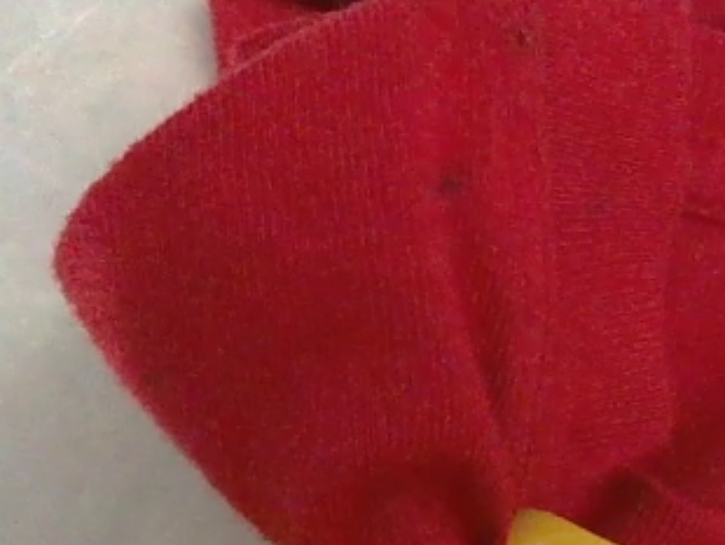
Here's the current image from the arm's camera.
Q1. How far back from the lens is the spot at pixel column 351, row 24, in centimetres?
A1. 7.2 cm from the camera.

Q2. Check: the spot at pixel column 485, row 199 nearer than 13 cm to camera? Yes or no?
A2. Yes

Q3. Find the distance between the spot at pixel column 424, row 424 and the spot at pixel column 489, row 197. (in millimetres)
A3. ~20 mm

